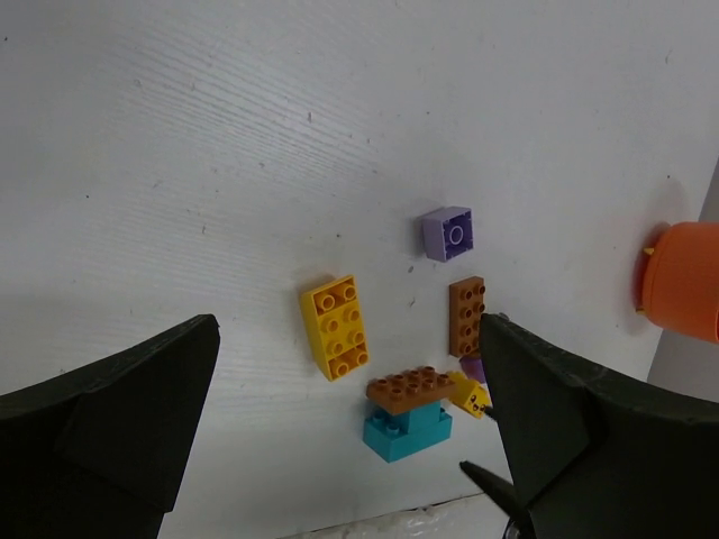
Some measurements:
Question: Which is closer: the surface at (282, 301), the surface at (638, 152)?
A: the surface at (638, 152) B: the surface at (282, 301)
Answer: B

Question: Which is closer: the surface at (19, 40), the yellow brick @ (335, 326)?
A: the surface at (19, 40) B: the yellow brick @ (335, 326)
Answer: A

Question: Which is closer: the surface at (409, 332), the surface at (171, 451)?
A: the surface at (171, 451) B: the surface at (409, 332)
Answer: A

